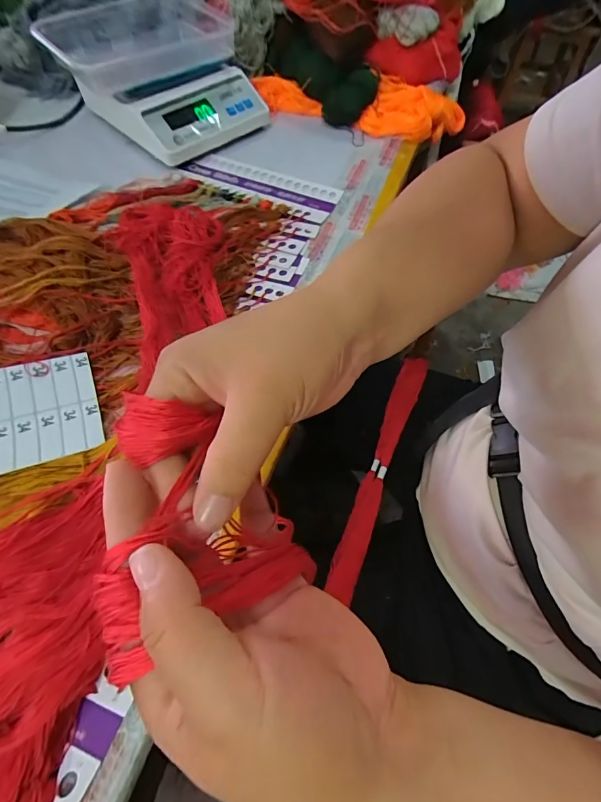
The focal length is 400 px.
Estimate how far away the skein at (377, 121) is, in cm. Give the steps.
Opposite edges: (259, 94), (465, 116)
Physical span ≈ 34.0 cm
Span in the image = sqrt((465 - 259)^2 + (116 - 94)^2) = 207 px
Distance from the camera = focal length * physical span / span in the image = 400 * 34.0 / 207 = 65.7 cm
